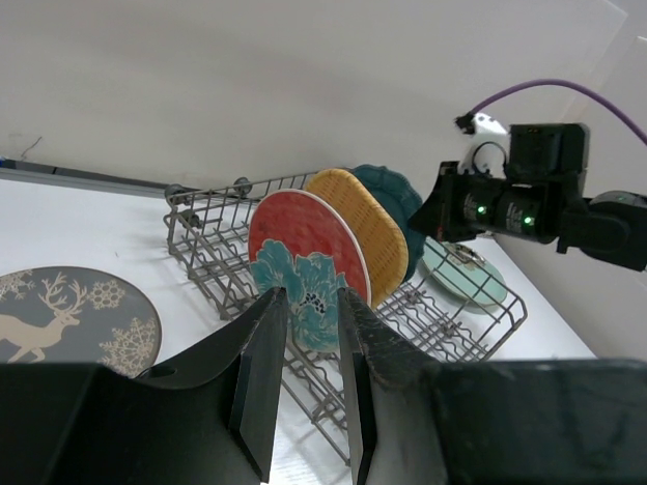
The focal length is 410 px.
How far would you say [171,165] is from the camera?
720 mm

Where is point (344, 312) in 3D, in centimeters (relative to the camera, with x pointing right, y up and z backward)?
(0.6, -2.0, -11.6)

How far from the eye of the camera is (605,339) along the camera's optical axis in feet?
2.691

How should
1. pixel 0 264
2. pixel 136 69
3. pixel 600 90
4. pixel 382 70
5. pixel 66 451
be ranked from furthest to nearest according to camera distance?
pixel 600 90 → pixel 382 70 → pixel 136 69 → pixel 0 264 → pixel 66 451

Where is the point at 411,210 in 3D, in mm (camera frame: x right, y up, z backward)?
(122, 44, -566)

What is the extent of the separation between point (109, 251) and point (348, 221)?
339 mm

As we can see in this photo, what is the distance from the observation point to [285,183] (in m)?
0.805

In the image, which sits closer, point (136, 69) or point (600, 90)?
point (136, 69)

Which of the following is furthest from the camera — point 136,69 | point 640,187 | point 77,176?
point 640,187

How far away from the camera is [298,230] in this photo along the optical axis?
0.489 metres

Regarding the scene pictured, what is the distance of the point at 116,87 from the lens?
0.617 metres

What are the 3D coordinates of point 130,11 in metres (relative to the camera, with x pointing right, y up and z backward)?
(-0.268, 0.319, -0.563)

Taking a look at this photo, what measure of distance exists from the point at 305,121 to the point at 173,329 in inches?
17.03

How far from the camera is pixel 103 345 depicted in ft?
1.474

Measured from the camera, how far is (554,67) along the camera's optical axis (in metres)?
0.823

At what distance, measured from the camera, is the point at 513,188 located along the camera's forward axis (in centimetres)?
42.7

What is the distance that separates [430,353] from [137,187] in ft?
1.851

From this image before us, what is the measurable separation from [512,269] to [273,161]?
0.610m

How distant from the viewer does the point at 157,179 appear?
0.729m

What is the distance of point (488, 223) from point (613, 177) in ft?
1.916

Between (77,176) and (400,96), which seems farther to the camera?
(400,96)

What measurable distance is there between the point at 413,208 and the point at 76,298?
0.444 metres

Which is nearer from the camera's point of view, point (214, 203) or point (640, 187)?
point (214, 203)
